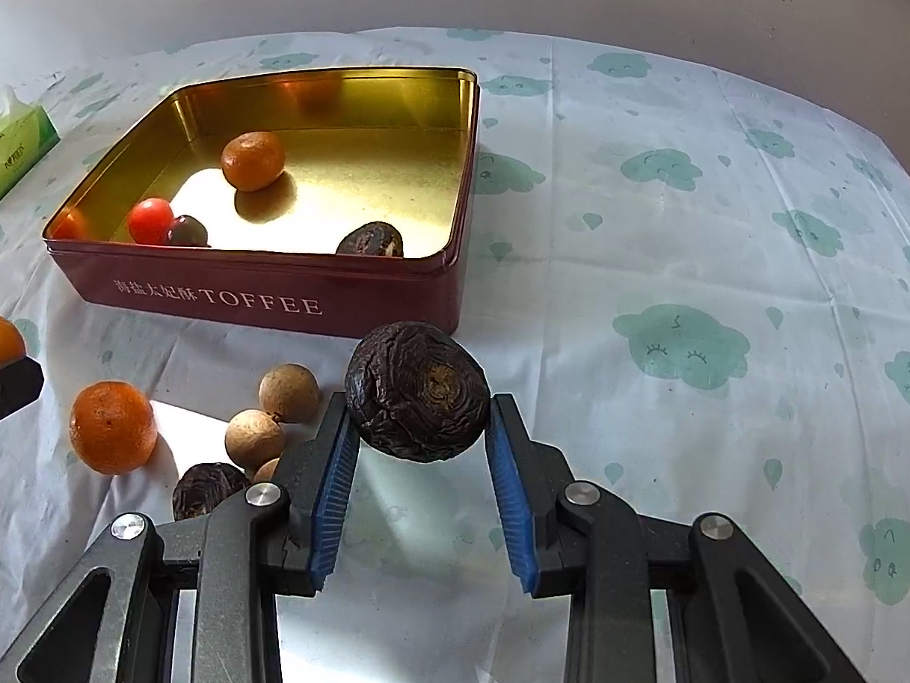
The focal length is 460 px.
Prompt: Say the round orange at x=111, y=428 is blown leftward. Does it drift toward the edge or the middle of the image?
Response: The edge

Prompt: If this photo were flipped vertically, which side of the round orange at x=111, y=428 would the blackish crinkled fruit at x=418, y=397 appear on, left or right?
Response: Right

